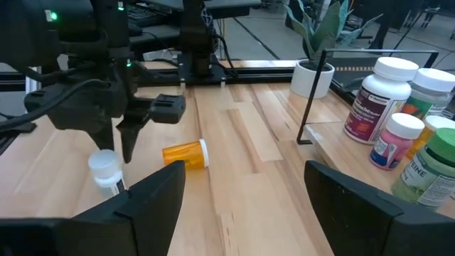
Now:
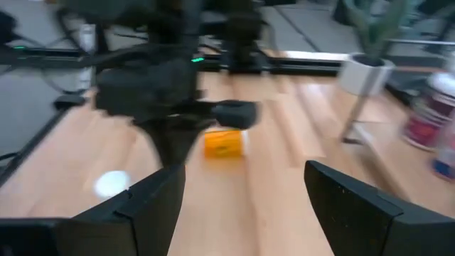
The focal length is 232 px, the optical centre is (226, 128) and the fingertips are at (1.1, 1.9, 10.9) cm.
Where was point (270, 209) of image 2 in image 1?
[233, 217]
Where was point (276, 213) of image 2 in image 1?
[240, 220]
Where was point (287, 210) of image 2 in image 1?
[250, 216]
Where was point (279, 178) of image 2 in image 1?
[240, 185]
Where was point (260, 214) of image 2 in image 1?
[224, 223]
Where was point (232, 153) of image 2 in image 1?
[194, 166]
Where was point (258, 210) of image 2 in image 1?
[222, 219]
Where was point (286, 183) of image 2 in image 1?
[247, 190]
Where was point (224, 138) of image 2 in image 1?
[185, 152]
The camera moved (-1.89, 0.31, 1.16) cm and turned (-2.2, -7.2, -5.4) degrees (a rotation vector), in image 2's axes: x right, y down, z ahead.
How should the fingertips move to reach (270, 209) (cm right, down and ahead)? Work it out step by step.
In image 1: (233, 217)
Lens distortion: small
Corrected for the turn = (233, 217) rotated by (2.2, 7.2, 5.4) degrees = (254, 209)
Shift in x = 254 - 270 = -16 px
Pixels from centre = 254 - 226 = 28 px
Depth = (focal length · move right - pixels from centre · move ahead) / shift = (232 · (-1.89) - 28 · 1.16) / (-16) = (-438.48 - 32.48) / (-16) = -470.96 / (-16) = 29.4 cm
Right of the camera = (x - centre x) · depth / focal length = (270 - 226) · 29.4 / 232 = 5.6 cm
Down from the camera = (y - centre y) · depth / focal length = (209 - 128) · 29.4 / 232 = 10.3 cm
Offset = (right, down, depth) - fingertips = (5.6, 10.3, 29.4) - (1.1, 1.9, 10.9) = (4.5, 8.4, 18.5) cm
Between the fingers? no
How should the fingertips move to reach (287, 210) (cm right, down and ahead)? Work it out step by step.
In image 1: (250, 216)
Lens distortion: small
Corrected for the turn = (250, 216) rotated by (2.2, 7.2, 5.4) degrees = (271, 211)
Shift in x = 271 - 287 = -16 px
Pixels from centre = 271 - 226 = 45 px
Depth = (focal length · move right - pixels from centre · move ahead) / shift = (232 · (-1.89) - 45 · 1.16) / (-16) = (-438.48 - 52.2) / (-16) = -490.68 / (-16) = 30.7 cm
Right of the camera = (x - centre x) · depth / focal length = (287 - 226) · 30.7 / 232 = 8.1 cm
Down from the camera = (y - centre y) · depth / focal length = (210 - 128) · 30.7 / 232 = 10.9 cm
Offset = (right, down, depth) - fingertips = (8.1, 10.9, 30.7) - (1.1, 1.9, 10.9) = (7.0, 9.0, 19.8) cm
Between the fingers? no
